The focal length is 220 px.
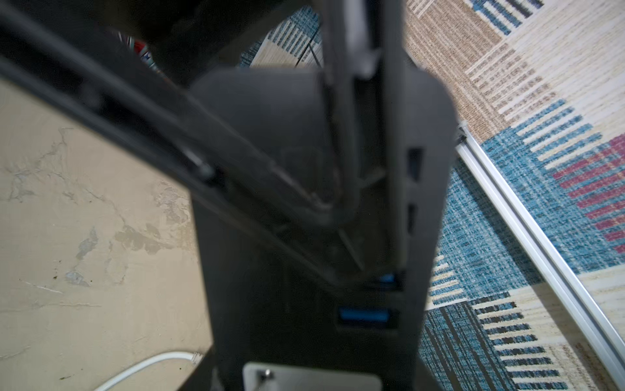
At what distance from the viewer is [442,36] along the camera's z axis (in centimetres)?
42.7

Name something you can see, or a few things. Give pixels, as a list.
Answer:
- black power strip (304,263)

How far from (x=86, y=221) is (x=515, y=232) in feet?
2.002

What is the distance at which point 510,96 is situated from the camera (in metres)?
0.355

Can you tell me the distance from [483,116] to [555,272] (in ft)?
0.790

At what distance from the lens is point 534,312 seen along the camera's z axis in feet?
1.093

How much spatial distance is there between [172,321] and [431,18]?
677 mm

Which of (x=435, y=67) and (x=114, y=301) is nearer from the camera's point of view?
(x=114, y=301)

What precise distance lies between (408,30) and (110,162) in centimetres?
61.9

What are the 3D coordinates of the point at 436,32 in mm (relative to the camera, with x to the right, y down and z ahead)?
(254, -298, 436)

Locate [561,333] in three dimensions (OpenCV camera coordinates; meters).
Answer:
(0.361, 0.186, 0.314)

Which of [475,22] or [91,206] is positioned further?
[475,22]

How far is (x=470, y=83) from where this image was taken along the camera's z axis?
0.393 meters

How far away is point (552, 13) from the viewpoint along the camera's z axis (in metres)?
0.322

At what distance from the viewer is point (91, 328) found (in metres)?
0.257

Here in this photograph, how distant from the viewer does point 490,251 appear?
0.374m

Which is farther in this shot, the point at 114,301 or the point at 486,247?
the point at 486,247

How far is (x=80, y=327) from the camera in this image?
0.828ft
